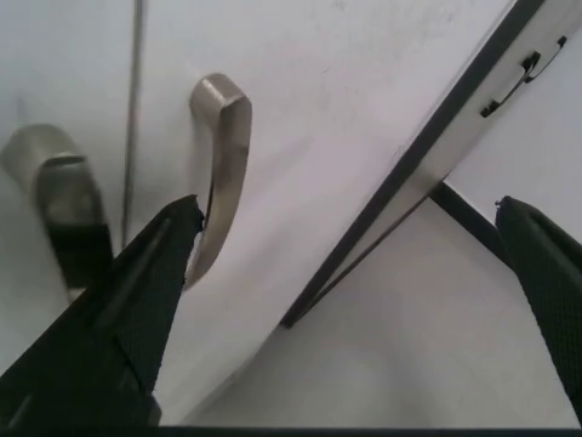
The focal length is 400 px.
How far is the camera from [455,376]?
824mm

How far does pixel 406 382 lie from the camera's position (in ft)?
2.594

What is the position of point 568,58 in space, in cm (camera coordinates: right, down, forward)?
(54.7, -31.5, 73.5)

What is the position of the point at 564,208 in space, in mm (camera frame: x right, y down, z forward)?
(626, -24, 853)

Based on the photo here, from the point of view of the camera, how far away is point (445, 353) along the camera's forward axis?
2.795ft

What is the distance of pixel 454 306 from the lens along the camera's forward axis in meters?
0.945

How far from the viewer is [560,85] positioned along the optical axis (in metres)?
0.758

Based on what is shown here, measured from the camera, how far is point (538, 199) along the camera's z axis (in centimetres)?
88.2

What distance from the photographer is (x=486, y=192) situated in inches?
37.35

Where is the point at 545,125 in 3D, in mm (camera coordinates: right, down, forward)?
(547, -200, 806)

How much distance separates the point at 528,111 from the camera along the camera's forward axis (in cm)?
82.6

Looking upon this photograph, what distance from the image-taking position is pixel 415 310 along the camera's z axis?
0.905 meters
